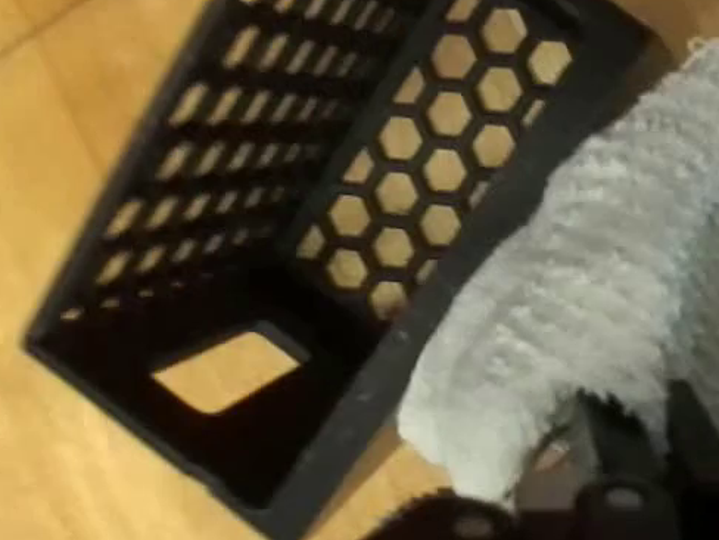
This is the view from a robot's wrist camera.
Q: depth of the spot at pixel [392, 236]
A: Roughly 0.354m from the viewpoint.
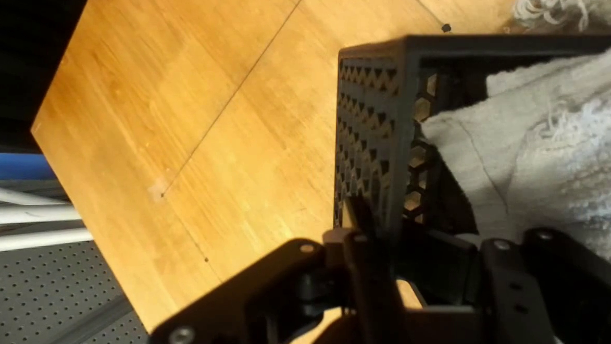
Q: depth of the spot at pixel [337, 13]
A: Roughly 0.289m from the viewpoint.
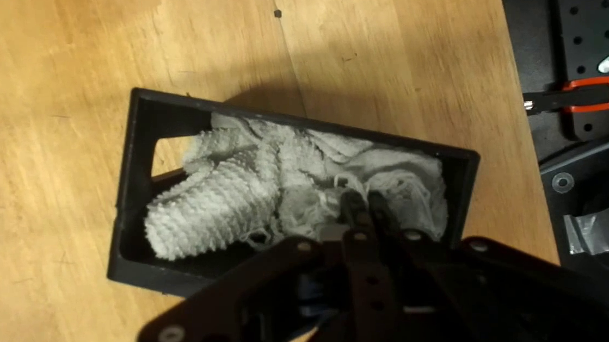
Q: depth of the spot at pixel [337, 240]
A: Roughly 0.127m from the viewpoint.
